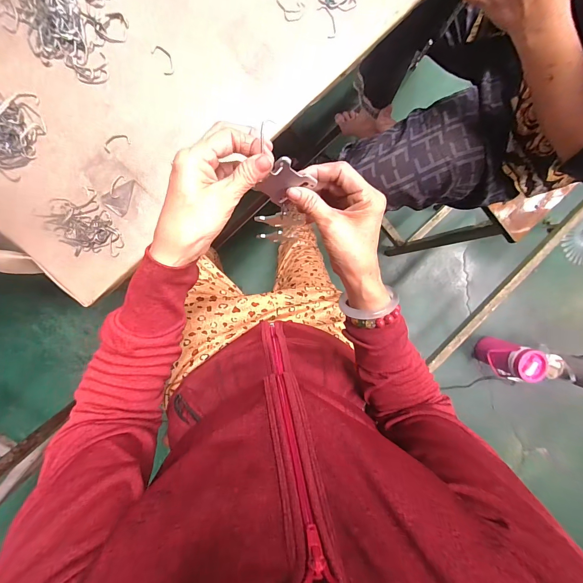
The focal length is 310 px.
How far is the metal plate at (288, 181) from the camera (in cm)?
28.5
